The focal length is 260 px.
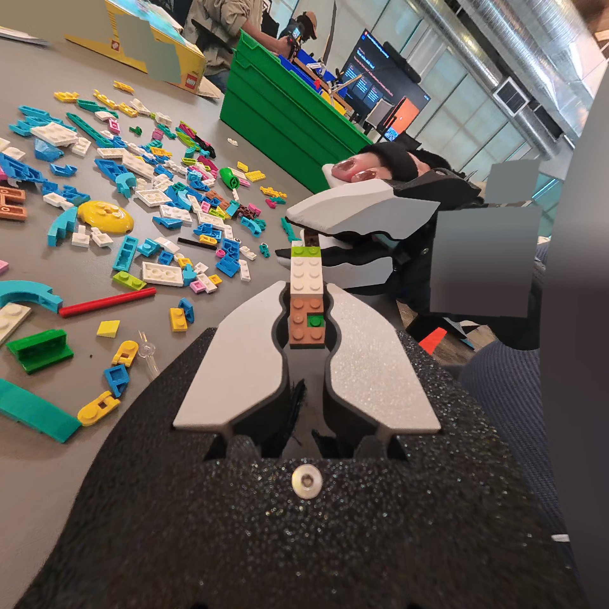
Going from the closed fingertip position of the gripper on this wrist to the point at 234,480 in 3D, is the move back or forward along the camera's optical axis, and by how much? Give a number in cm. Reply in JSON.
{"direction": "back", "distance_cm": 9.4}

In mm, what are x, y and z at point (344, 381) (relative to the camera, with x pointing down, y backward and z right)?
(23, -75, 12)

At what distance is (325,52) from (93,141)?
10.820ft

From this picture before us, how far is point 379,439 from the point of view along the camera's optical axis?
0.06 metres

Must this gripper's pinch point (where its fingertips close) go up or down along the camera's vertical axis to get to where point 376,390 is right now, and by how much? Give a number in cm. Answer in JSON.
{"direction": "down", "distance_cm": 3.4}

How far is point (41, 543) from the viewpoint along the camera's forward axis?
0.275 feet

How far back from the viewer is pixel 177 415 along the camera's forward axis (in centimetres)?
6.5

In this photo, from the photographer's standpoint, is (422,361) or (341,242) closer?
(422,361)

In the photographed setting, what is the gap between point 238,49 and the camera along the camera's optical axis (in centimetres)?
41.3

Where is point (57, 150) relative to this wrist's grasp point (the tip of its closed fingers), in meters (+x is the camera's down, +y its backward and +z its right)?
(-0.106, -0.047, -0.185)

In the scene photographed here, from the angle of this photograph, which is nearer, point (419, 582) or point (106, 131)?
point (419, 582)

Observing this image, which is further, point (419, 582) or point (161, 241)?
point (161, 241)

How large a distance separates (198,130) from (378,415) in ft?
1.53

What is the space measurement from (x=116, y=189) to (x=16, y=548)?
21.9cm

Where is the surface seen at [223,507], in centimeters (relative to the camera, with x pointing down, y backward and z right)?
(3.7, -4.6, -1.5)

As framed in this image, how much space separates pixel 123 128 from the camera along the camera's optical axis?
272 millimetres

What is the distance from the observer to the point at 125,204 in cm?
20.3

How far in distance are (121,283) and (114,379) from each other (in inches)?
2.46

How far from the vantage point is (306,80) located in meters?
1.48

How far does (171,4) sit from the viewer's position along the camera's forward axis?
336.9 centimetres

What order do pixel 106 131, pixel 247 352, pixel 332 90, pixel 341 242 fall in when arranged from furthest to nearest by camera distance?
pixel 332 90, pixel 106 131, pixel 341 242, pixel 247 352

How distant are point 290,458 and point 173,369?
10.4 centimetres

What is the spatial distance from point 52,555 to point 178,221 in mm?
214

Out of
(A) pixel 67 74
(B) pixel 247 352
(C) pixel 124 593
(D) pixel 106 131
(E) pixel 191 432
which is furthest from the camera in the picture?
(A) pixel 67 74

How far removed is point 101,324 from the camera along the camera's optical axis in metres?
0.14

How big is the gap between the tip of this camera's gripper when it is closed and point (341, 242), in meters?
0.07

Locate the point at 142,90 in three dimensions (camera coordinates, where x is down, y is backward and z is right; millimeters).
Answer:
(-301, -360, -228)
